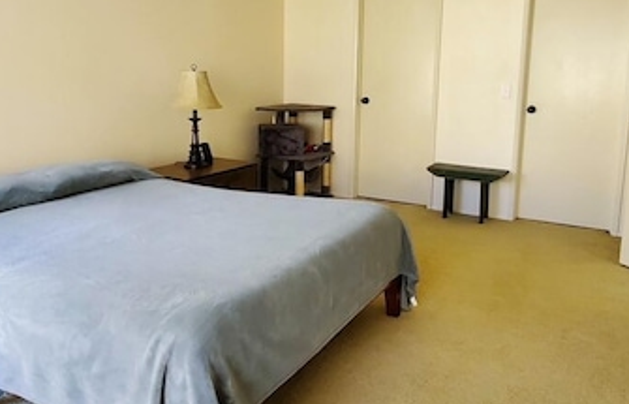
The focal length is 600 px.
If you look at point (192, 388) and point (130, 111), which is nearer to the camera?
point (192, 388)

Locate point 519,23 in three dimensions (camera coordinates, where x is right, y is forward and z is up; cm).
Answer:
(150, 477, 135)

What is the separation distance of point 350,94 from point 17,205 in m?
3.36

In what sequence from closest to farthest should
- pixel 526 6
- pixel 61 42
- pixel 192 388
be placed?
1. pixel 192 388
2. pixel 61 42
3. pixel 526 6

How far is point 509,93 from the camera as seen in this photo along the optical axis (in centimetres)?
490

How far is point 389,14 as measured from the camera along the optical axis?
522cm

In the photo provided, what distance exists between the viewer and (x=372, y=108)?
5.47 m

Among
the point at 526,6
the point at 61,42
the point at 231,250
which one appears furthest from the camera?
the point at 526,6

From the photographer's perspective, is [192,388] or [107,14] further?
[107,14]

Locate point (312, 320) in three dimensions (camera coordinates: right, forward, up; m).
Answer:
(-0.02, 2.13, -0.40)

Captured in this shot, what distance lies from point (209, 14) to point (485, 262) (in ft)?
8.46

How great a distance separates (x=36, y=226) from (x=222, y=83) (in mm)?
2561

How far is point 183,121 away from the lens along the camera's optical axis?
14.0ft

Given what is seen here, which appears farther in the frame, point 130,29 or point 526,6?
point 526,6

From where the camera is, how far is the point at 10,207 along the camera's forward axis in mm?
2635

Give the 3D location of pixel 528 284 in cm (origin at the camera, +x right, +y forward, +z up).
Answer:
(117, 366, -46)

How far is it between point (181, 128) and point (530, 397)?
2799 mm

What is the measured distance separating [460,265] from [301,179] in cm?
157

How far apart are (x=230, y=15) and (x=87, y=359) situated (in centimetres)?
357

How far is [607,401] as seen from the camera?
2480 millimetres

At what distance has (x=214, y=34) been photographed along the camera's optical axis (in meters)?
4.50

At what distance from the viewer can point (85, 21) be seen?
10.9ft

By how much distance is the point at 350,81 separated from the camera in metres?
5.37
